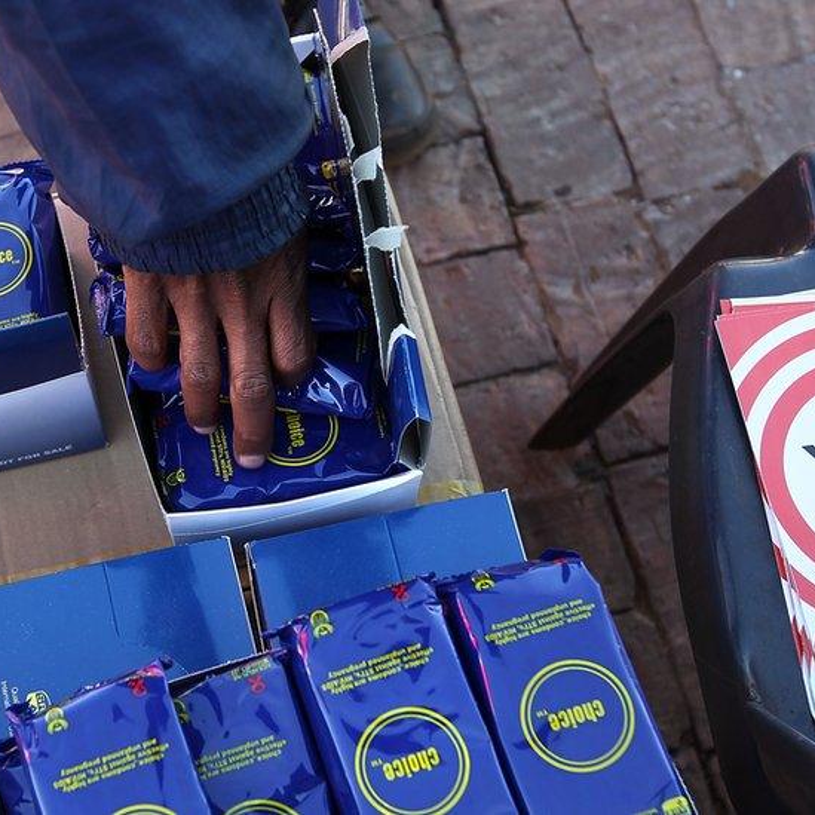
Estimate the camera's range to the cardboard box lid at [109, 625].
[A] 264 millimetres
[B] 440 millimetres
[C] 734 millimetres
[D] 158 millimetres
[C]
What depth does the camera see the ribbed cuff at [226, 233] at?
[A] 417 millimetres
[B] 1072 millimetres
[C] 260 millimetres
[D] 669 millimetres
[D]
Say the depth of the cardboard box at [386, 321].
[A] 758 millimetres
[B] 517 millimetres
[A]
Is it more than 400 millimetres from the camera to pixel [15, 639]?
[A] Yes
[B] No
[A]
Please estimate how far the cardboard box lid at [109, 625] lies from the cardboard box at [386, 321].
[A] 294 millimetres
[B] 196 millimetres
[B]
dist pixel [489, 607] to the ribbed cuff at [226, 233]?
[A] 196 millimetres
[B] 387 millimetres
[A]
How far from the camera would you say pixel [751, 667] is?
[A] 693 millimetres
[B] 385 millimetres
[A]
Measure the straight-line distance from pixel [515, 585] to pixel [15, 639].
[A] 232 millimetres
[B] 1098 millimetres
[C] 505 millimetres
[D] 2390 millimetres
[A]
